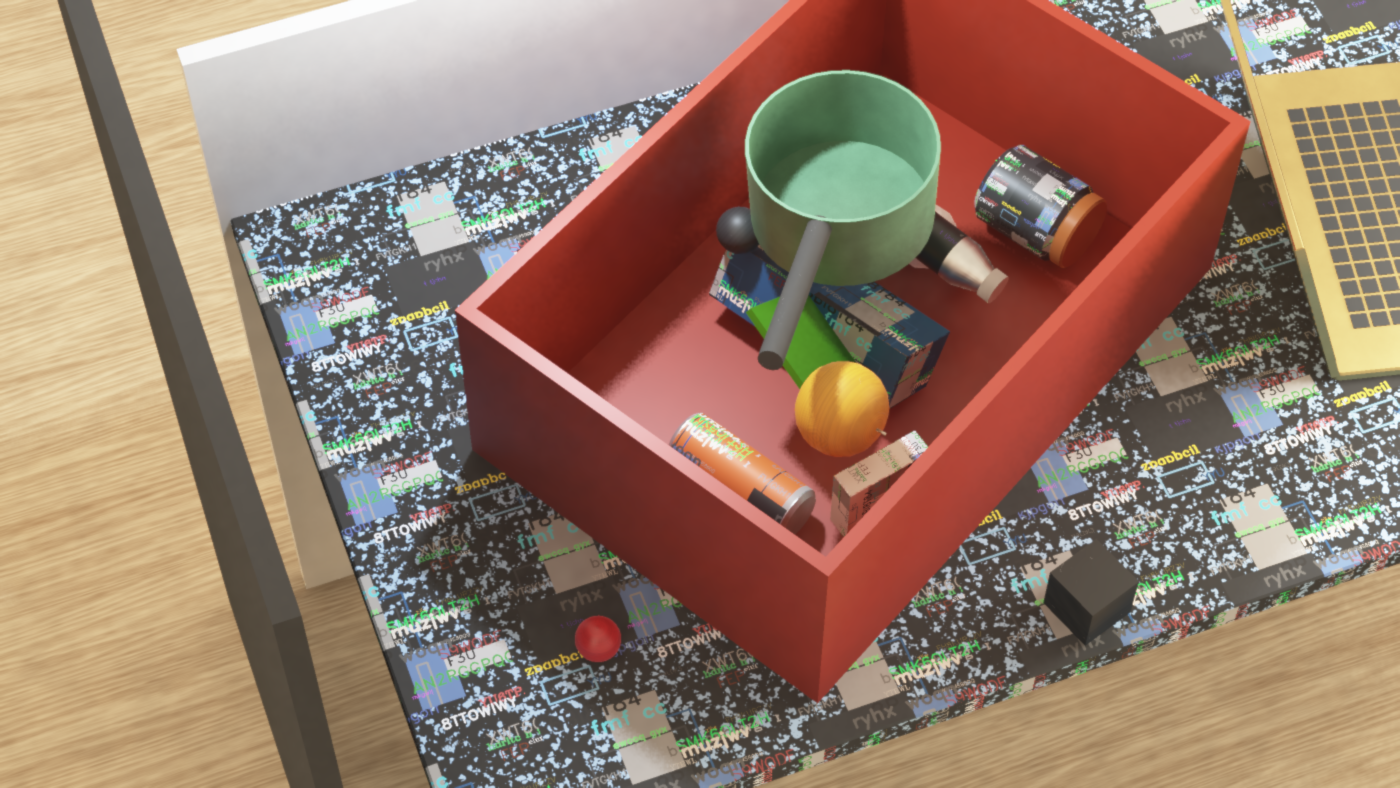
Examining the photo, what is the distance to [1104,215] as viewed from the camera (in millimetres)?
2601

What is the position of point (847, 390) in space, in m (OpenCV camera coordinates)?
(0.125, -0.003, 2.336)

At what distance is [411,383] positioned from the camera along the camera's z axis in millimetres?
2543

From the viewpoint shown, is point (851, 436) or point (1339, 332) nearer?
point (851, 436)

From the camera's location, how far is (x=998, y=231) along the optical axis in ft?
8.567

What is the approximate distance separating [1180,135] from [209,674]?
4.378ft

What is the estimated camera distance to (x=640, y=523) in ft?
7.740

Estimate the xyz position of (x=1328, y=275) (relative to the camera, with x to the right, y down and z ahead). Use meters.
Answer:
(0.592, -0.112, 2.599)

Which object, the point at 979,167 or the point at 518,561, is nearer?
the point at 518,561

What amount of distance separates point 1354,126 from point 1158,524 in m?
0.500

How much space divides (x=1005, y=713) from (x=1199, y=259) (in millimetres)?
778

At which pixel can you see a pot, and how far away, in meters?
(838, 186), 2.493 meters

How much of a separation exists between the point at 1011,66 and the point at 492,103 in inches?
19.52

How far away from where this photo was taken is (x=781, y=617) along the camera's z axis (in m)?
2.294

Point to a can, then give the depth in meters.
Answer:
[745,471], 2.427 meters

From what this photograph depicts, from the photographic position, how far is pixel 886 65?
8.961ft

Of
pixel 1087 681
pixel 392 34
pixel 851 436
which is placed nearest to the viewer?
pixel 851 436

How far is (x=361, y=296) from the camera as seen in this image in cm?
259.7

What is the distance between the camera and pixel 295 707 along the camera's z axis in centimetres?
192.8
